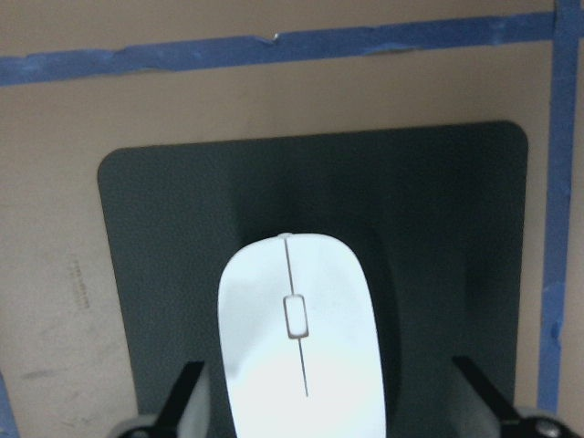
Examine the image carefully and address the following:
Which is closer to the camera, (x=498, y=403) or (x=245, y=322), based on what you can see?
(x=498, y=403)

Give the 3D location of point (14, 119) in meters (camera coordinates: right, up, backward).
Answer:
(-0.102, 0.036, -0.154)

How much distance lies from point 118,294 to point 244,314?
0.055 m

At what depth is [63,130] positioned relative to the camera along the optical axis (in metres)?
0.156

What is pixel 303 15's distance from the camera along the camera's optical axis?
0.151 metres

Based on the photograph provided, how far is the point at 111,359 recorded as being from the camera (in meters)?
0.177

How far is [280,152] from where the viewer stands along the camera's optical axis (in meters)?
0.161

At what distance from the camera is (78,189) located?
0.161m

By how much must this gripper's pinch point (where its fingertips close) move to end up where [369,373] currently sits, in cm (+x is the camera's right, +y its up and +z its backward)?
(1.7, -0.1, 0.0)

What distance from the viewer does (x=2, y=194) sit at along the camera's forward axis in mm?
160

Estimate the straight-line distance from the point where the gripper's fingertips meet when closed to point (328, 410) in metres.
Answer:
0.016

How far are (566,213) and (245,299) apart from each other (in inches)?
5.28

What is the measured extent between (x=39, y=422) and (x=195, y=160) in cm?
13.4

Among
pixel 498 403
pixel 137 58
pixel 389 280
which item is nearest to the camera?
pixel 498 403

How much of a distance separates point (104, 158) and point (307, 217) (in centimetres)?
7.9

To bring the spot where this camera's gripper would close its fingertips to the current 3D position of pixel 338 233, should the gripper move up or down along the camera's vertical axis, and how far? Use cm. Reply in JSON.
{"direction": "up", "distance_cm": 5.2}

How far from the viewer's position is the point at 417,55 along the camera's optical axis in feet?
0.512

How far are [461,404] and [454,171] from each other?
8.4 centimetres

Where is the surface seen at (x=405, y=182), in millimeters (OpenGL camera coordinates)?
(44, 14, -166)

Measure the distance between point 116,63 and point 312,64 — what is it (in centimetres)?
7.0

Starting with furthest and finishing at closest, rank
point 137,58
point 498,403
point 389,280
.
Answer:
point 389,280, point 137,58, point 498,403

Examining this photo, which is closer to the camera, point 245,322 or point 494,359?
point 245,322

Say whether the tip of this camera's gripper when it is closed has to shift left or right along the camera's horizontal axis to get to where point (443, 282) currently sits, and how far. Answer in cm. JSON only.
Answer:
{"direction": "right", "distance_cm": 5.0}

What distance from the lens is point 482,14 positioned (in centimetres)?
15.4

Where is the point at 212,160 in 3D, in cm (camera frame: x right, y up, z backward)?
(-3.1, 2.2, -16.0)

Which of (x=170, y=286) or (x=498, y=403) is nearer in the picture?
(x=498, y=403)

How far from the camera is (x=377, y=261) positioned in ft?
0.566
